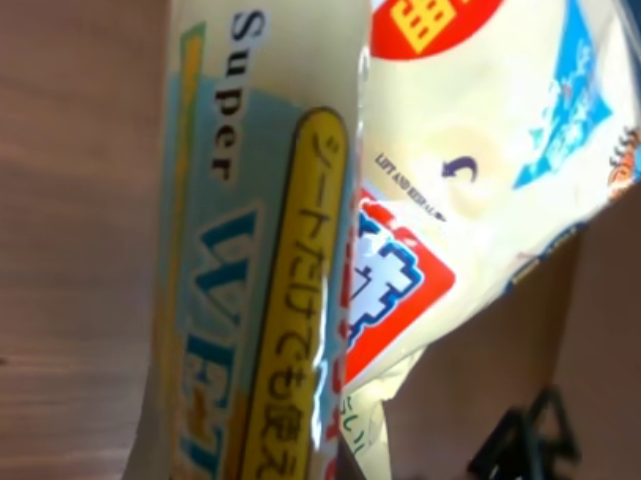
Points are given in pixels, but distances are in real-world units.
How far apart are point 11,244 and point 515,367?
2.702 feet

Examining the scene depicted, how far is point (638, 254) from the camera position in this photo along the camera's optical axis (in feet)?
3.145

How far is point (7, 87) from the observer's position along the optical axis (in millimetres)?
318

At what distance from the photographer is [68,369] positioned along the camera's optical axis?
0.375 metres

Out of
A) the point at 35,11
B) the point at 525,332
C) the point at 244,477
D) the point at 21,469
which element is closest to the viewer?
the point at 244,477

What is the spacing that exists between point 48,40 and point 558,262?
89.4cm

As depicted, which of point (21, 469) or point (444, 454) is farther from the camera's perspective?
point (444, 454)

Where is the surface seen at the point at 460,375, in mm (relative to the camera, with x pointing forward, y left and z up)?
(783, -207, -202)

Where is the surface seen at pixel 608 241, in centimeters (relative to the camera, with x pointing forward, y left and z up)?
(99.3, -53.0, -0.3)

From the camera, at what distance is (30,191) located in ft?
1.110

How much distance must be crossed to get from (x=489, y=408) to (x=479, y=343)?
134 millimetres

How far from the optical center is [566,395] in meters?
1.019

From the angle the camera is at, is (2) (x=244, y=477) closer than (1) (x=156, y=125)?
Yes

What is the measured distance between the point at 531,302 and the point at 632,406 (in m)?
0.265

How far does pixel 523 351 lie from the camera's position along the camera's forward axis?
0.920 metres

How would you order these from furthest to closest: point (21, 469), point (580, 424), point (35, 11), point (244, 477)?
point (580, 424) → point (21, 469) → point (35, 11) → point (244, 477)

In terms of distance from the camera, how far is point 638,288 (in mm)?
954

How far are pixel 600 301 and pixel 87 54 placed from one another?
973 millimetres

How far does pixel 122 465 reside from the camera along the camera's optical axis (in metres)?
0.420

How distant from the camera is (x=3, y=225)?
33.0 cm

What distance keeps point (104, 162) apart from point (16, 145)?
0.203 ft

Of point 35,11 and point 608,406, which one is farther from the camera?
point 608,406

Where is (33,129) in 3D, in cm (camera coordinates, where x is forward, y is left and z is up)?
(33.4, 19.7, 7.6)
